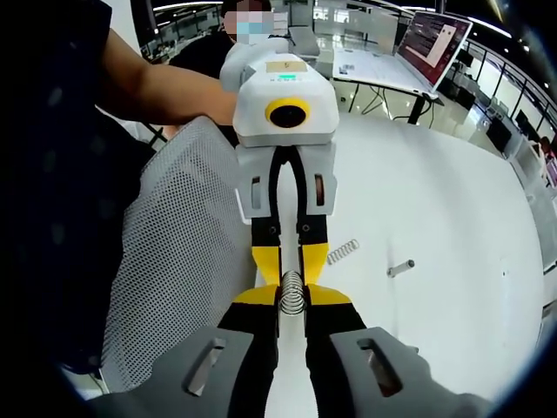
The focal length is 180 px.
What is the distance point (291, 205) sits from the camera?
306 millimetres

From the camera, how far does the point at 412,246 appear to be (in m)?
0.25

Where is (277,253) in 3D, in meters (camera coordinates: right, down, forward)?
(-0.006, 0.036, 0.137)

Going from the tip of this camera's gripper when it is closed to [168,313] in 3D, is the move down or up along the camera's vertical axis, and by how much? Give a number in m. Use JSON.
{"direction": "down", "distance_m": 0.058}

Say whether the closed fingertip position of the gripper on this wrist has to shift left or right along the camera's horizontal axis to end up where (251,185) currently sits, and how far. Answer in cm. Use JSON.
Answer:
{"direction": "left", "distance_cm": 3.1}

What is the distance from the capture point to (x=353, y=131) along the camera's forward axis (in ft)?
1.35

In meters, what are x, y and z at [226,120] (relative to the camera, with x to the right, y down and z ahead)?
(-0.076, -0.112, 0.212)

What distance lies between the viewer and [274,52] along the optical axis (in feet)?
0.32

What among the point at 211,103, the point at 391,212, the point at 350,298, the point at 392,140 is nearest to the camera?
the point at 211,103

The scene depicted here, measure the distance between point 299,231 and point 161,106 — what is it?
235mm

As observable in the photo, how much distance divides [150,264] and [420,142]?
2.060 feet

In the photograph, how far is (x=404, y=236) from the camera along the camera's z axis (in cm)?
26.3

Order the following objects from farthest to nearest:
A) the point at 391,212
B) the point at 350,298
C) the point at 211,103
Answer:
the point at 391,212, the point at 350,298, the point at 211,103

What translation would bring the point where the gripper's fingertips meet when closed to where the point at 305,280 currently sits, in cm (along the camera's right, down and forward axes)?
(1.2, -0.5, 0.9)

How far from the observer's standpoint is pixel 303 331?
0.666ft

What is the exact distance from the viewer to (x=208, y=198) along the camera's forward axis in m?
0.23

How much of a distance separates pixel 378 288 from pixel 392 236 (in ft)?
0.30

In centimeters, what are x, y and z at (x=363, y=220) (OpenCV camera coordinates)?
(12.7, 2.2, 28.4)

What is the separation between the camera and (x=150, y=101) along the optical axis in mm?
166

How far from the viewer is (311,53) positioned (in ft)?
5.05

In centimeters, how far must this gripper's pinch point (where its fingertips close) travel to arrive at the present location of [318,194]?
7.7

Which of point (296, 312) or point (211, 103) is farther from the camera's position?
point (211, 103)

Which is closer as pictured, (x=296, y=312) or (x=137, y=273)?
(x=296, y=312)

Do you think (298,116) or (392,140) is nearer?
(298,116)

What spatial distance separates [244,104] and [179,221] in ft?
0.49

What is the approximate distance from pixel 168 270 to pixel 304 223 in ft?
0.51
